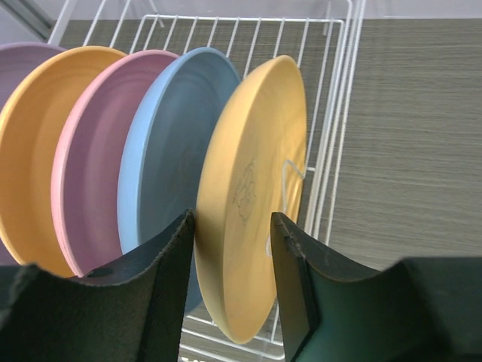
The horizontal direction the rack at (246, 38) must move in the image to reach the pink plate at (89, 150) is left.
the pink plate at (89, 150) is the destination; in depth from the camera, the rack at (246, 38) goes closer
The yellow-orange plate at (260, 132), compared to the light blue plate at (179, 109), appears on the right side in the image.
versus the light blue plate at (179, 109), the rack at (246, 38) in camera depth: farther
